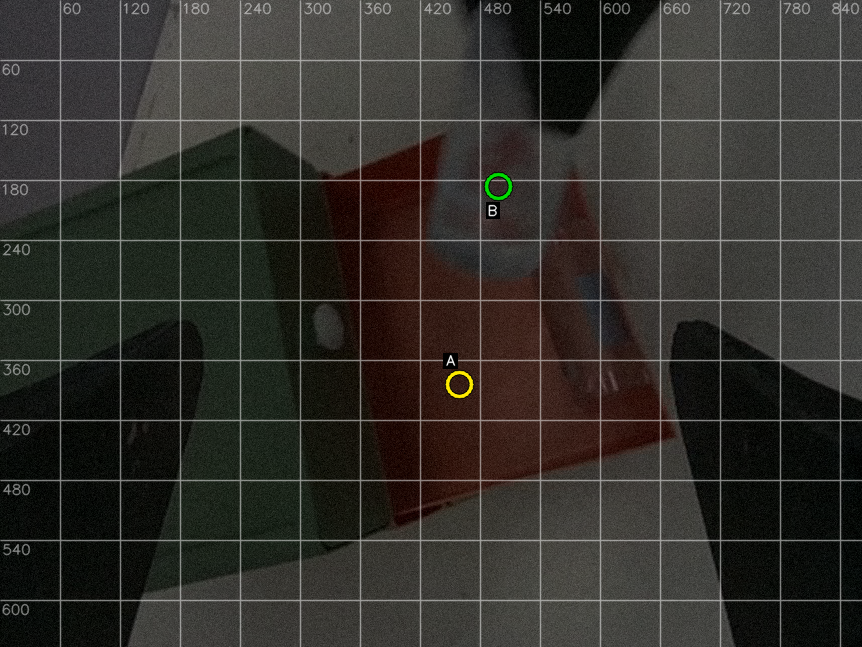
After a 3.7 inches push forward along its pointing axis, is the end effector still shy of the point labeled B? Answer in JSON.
{"answer": false}
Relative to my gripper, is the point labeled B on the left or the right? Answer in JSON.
{"answer": "right"}
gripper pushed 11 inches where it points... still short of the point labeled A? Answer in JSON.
{"answer": false}
